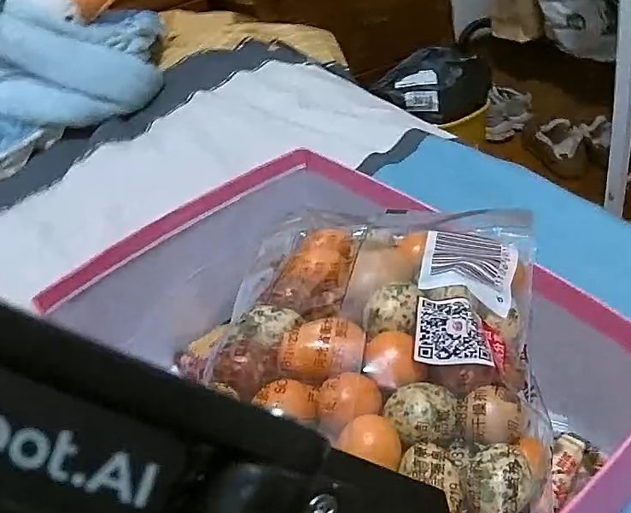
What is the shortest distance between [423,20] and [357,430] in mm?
1224

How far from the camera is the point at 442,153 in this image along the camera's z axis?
62.4 cm

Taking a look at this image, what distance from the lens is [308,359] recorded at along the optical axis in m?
0.138

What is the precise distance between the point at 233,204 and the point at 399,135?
306mm

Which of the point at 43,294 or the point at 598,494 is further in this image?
the point at 43,294

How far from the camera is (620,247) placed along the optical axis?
46.1cm

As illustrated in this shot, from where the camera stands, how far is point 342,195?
413 mm

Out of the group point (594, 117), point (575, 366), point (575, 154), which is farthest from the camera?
point (594, 117)

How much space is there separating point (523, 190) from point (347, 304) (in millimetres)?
437

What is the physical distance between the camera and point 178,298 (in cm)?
41.9

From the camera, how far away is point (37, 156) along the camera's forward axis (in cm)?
82.2

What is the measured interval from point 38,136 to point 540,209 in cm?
65.6

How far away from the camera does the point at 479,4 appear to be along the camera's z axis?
1712 millimetres

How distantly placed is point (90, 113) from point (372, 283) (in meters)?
0.772

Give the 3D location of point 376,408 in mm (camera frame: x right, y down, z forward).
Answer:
(13, 31, 130)

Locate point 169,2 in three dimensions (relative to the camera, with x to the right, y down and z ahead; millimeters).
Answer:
(-274, -495, 1132)

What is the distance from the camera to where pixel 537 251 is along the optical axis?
1.559 ft

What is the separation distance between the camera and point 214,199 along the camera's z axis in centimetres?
40.7

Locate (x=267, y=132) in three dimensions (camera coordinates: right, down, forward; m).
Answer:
(-0.055, -0.144, 0.729)

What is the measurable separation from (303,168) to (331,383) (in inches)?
12.32

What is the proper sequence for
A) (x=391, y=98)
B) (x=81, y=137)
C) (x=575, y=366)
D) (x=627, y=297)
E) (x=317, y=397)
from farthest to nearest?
(x=391, y=98)
(x=81, y=137)
(x=627, y=297)
(x=575, y=366)
(x=317, y=397)

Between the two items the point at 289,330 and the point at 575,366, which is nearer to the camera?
the point at 289,330

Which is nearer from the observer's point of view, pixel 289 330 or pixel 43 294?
pixel 289 330
